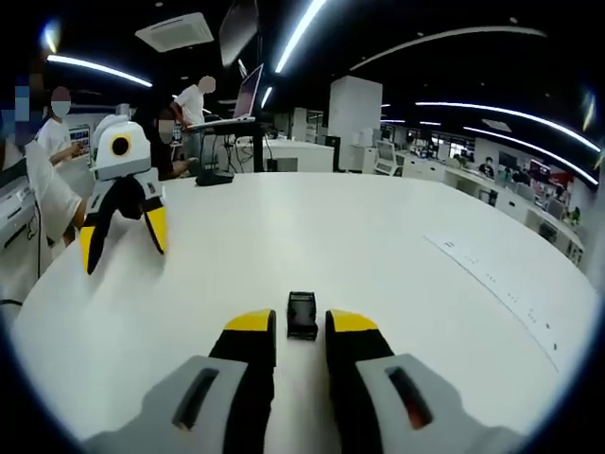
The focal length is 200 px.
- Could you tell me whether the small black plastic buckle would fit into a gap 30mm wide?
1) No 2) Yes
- 2) Yes
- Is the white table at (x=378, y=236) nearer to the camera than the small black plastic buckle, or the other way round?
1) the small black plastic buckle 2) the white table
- 1) the small black plastic buckle
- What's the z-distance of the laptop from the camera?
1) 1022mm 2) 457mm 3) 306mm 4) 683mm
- 4) 683mm
